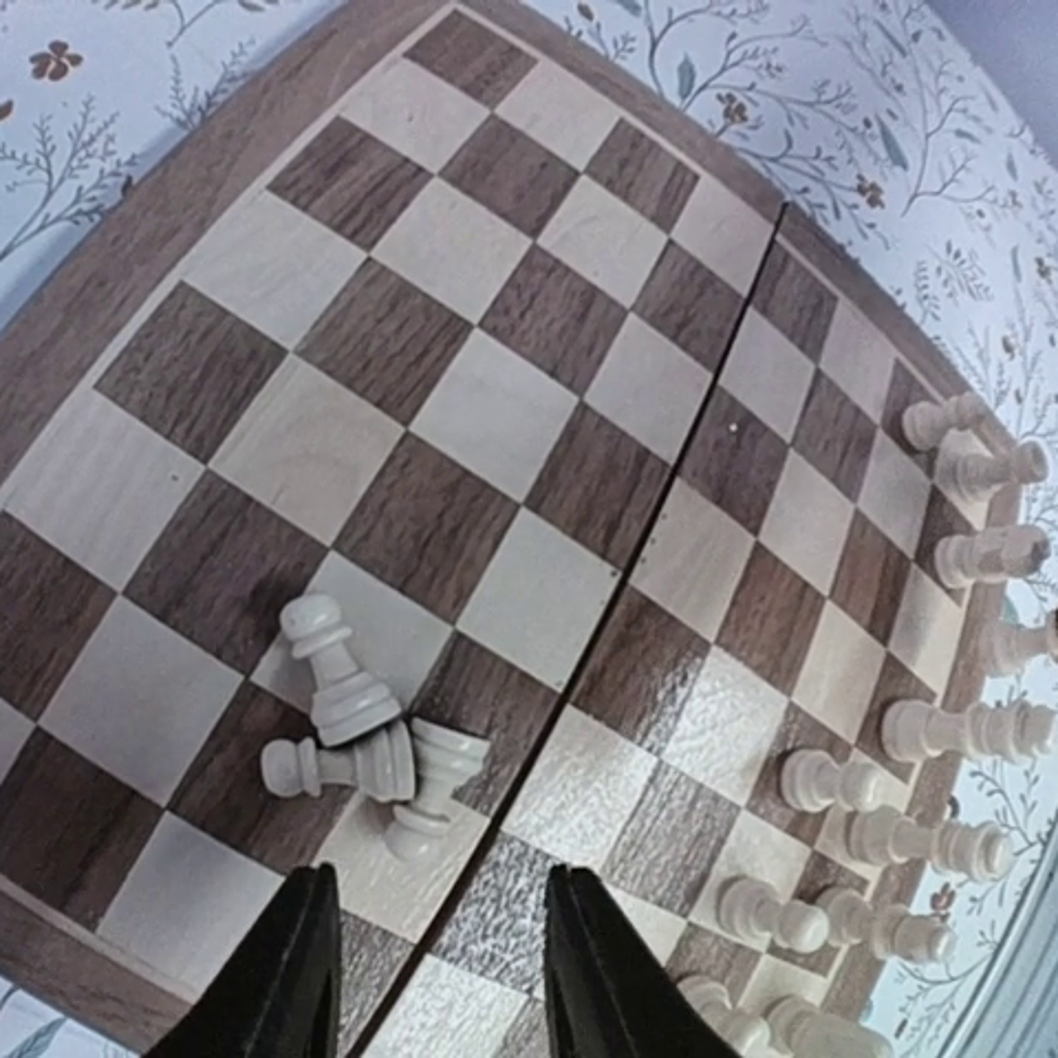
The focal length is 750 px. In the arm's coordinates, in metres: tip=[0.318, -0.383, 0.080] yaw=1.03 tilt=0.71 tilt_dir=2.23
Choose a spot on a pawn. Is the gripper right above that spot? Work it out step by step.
Pawn: at (450, 754)
Where the gripper would land: (369, 830)
Error right in the image ≈ 0.013 m
Error up in the image ≈ 0.017 m
Image right, in the arm's axes = (cos(yaw), sin(yaw)) = (cos(1.03), sin(1.03)) = (0.515, 0.857)
Image up, in the arm's axes = (-sin(yaw), cos(yaw)) = (-0.857, 0.515)
Move = error right * image right + error up * image up = 0.013 * (0.515, 0.857) + 0.017 * (-0.857, 0.515) = (-0.008, 0.020) m
New position = tip + move = (0.318, -0.383) + (-0.008, 0.020) = (0.310, -0.363) m
Distance to move = sqrt((-0.008)^2 + 0.020^2) = 0.022 m
Lined up (within 0.02 m)? 0.022 >= 0.02, so no
